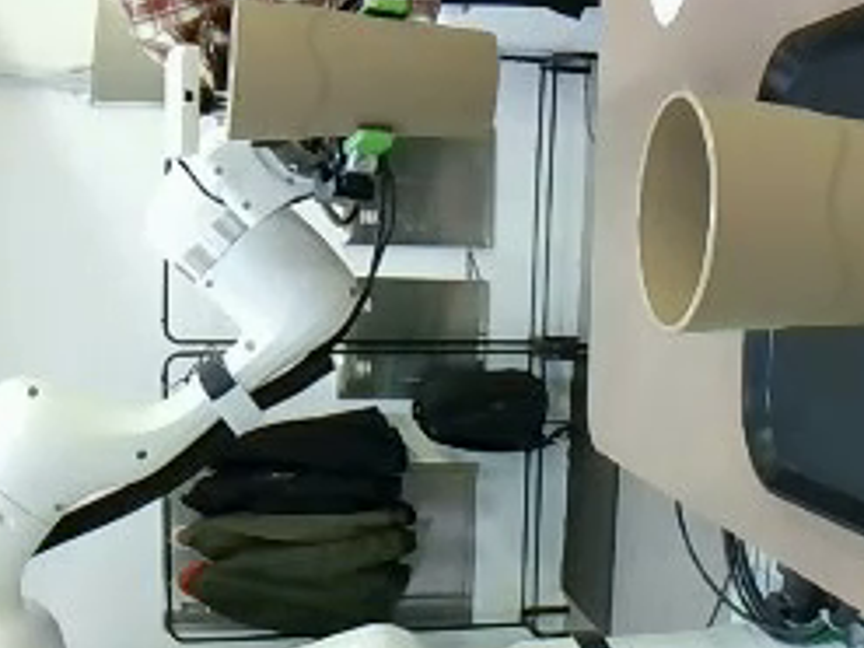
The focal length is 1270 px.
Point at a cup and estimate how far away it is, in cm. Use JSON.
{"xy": [778, 211], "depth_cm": 40.6}
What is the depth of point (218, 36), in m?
2.17
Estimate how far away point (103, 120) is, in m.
4.05
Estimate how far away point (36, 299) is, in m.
4.08
